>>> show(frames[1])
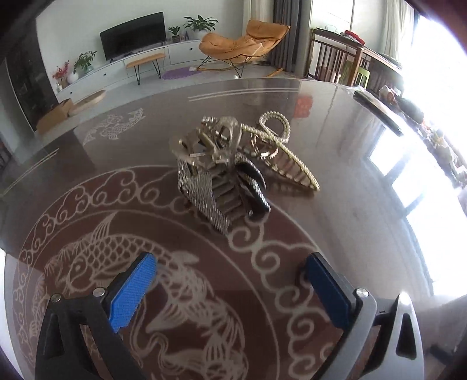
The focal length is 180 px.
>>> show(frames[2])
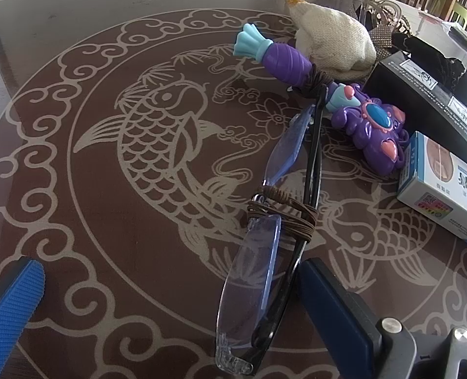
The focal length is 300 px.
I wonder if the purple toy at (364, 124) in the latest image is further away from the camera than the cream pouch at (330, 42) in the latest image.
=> no
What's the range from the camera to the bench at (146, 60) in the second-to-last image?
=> 144.7cm
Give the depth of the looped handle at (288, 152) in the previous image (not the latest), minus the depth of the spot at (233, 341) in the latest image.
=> 3.6cm
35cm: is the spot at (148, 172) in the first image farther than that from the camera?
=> no
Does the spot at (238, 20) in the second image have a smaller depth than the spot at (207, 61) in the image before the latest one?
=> yes
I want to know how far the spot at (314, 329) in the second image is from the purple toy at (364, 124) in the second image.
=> 10.9cm
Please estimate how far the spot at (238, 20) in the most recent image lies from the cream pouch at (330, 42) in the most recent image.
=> 10.1cm
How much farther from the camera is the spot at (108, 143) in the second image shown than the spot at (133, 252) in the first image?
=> 2.5cm
